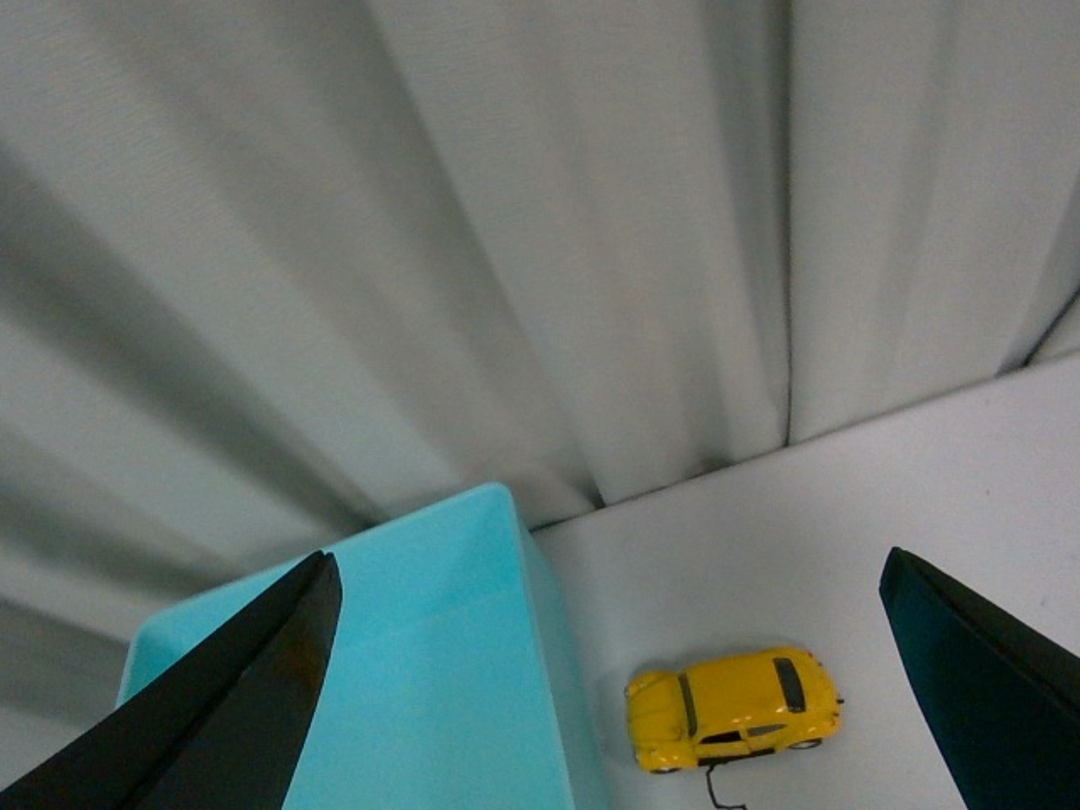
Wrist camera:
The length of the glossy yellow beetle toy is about 10.4 cm.
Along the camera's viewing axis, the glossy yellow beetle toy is 32.0 cm out.
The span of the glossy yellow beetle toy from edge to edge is 4.8 cm.
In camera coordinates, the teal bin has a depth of 40.3 cm.
